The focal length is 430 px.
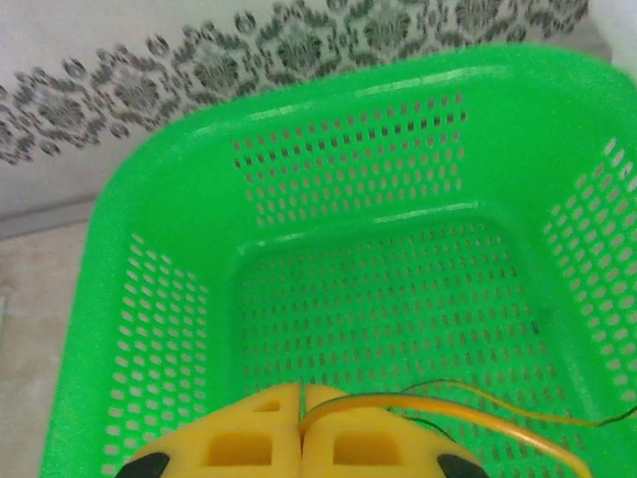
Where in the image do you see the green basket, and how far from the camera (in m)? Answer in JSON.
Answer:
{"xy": [175, 346], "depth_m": 0.226}

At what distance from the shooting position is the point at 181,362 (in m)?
0.228

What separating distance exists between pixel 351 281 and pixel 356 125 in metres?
0.094

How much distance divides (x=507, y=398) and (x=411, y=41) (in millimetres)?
233

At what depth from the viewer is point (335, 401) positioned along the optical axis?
0.261 ft

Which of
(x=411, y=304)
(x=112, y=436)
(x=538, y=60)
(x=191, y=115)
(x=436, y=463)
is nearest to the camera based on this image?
(x=436, y=463)

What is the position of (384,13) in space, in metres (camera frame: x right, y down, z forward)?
(0.043, -0.145, 0.283)

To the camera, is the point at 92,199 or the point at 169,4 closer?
the point at 169,4

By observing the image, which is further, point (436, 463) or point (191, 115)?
point (191, 115)

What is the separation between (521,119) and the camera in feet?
0.754

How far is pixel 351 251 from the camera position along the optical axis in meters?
0.281

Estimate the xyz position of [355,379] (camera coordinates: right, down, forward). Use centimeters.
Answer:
(2.0, 7.8, 23.8)

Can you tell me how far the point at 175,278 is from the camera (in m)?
0.242

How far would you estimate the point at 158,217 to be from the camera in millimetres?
234

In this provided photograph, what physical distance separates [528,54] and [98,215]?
0.228 metres

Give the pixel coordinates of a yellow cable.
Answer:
(480,417)

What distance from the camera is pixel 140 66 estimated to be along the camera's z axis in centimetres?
28.7

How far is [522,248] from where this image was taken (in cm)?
26.2

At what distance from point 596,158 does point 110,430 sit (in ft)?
0.805
